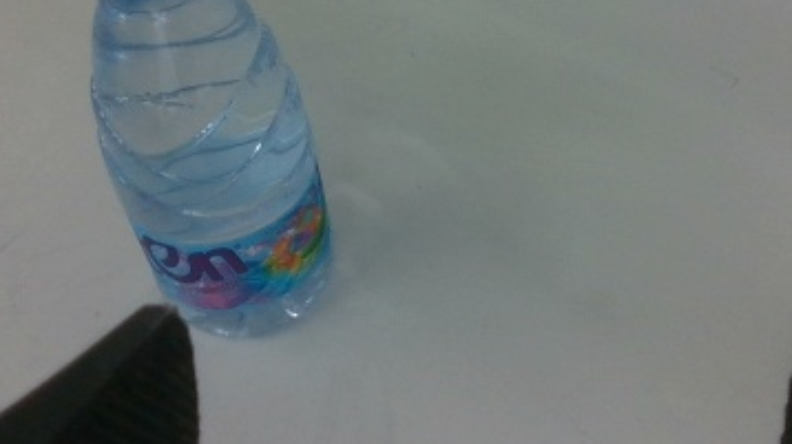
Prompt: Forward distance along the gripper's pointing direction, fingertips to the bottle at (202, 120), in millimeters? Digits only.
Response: 168

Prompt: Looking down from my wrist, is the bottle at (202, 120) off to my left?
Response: yes

